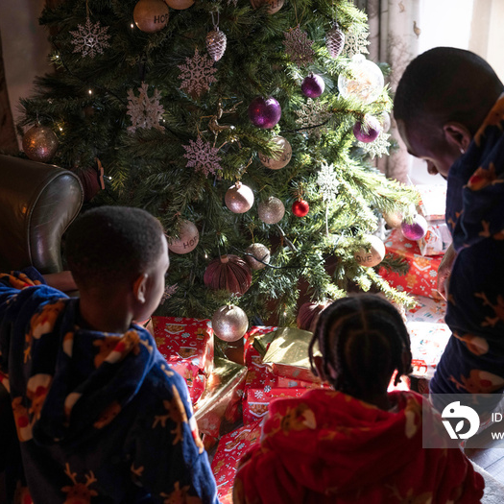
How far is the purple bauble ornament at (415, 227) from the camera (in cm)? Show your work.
Endpoints: (416, 213), (416, 240)
Physical span ≈ 10.0 cm
Apparent span = 240 - 213 = 27 px
Focal length ≈ 570 px
Distance from the camera = focal length × physical span / apparent span = 570 × 10.0 / 27 = 211.1 cm
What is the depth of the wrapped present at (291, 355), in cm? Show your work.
Endpoints: (279, 330), (320, 381)
Physical span ≈ 21.0 cm
Apparent span = √((320 - 279)² + (381 - 330)²) = 65 px
Distance from the camera = focal length × physical span / apparent span = 570 × 21.0 / 65 = 184.2 cm
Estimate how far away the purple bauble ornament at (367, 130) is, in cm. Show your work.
Endpoints: (353, 128), (382, 128)
Physical span ≈ 9.0 cm
Apparent span = 382 - 353 = 29 px
Distance from the camera = focal length × physical span / apparent span = 570 × 9.0 / 29 = 176.9 cm
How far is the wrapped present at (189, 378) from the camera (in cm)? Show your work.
Endpoints: (171, 355), (198, 399)
Physical span ≈ 15.4 cm
Apparent span = √((198 - 171)² + (399 - 355)²) = 52 px
Distance from the camera = focal length × physical span / apparent span = 570 × 15.4 / 52 = 168.8 cm
